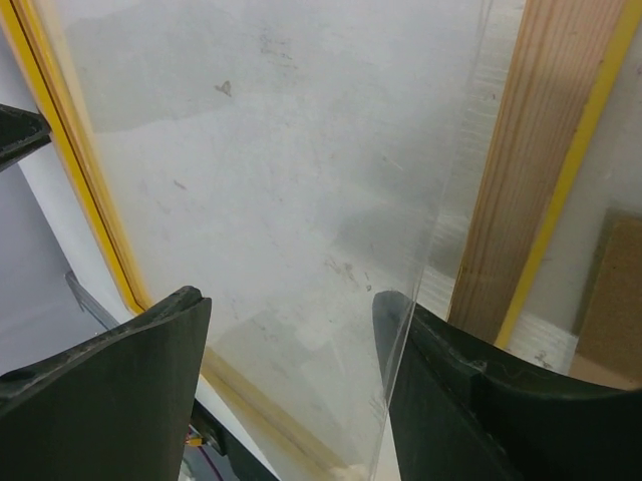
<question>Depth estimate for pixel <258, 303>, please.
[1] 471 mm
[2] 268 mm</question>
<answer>2</answer>
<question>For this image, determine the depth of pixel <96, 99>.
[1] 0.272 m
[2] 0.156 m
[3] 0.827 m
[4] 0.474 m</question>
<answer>1</answer>
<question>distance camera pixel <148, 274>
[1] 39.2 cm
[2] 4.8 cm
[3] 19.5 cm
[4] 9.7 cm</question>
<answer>1</answer>
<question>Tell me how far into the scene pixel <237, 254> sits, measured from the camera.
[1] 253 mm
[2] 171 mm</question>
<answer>1</answer>
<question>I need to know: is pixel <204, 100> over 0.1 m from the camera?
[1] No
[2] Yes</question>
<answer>2</answer>
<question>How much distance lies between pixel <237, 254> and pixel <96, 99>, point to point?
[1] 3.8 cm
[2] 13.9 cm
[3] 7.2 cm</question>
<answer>2</answer>
